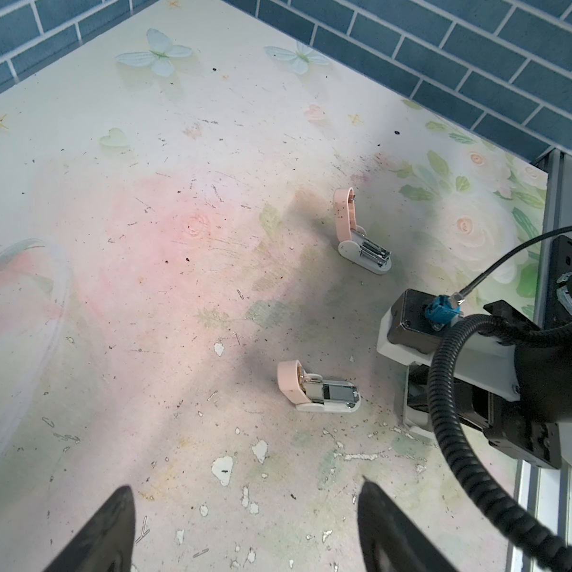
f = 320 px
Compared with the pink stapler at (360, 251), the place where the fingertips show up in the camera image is lower.
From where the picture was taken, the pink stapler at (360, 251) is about 37 centimetres away.
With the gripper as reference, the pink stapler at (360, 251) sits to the right.
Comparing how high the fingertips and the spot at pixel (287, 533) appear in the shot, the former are higher.
